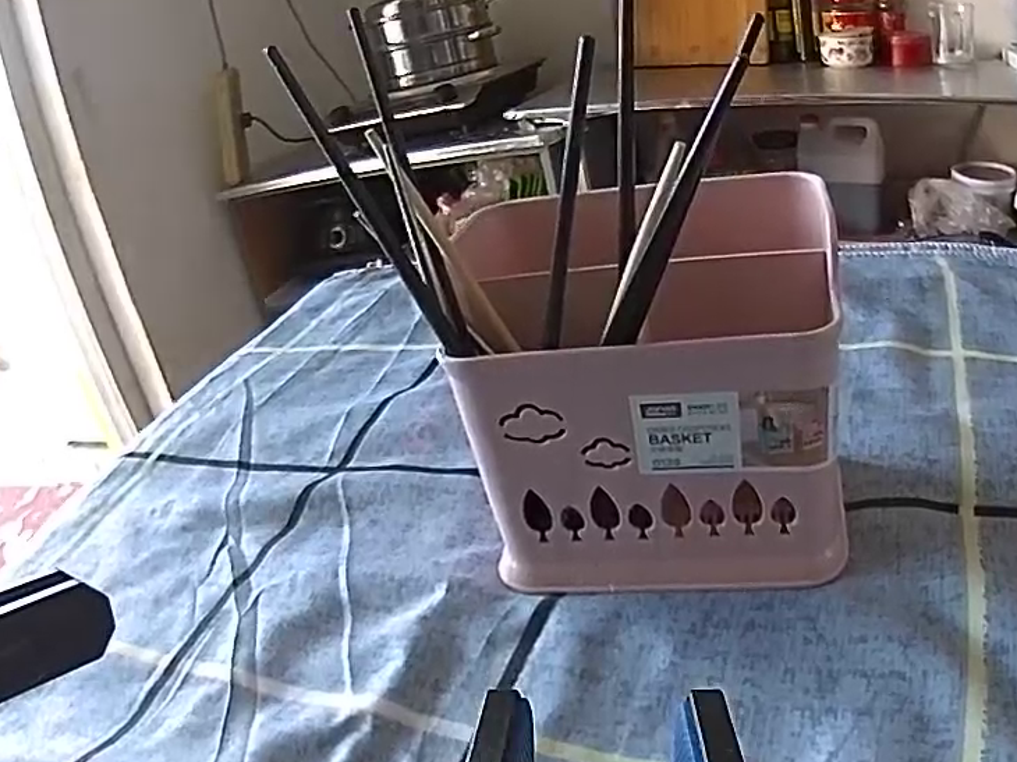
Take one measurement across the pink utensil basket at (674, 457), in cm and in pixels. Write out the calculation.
True size ≈ 14.0 cm
Edge pixels: (453, 391), (835, 378)
Size in the image = √((835 − 453)² + (391 − 378)²) = 382 px
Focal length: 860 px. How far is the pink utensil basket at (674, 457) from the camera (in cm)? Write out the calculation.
Distance from the camera = focal length × true size ÷ size in the image = 860 × 14.0 ÷ 382 = 31.5 cm
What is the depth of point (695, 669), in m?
0.310
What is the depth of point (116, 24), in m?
1.195
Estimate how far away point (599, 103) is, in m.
1.259
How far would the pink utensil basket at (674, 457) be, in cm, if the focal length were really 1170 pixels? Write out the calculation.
Distance from the camera = focal length × true size ÷ size in the image = 1170 × 14.0 ÷ 382 = 42.9 cm
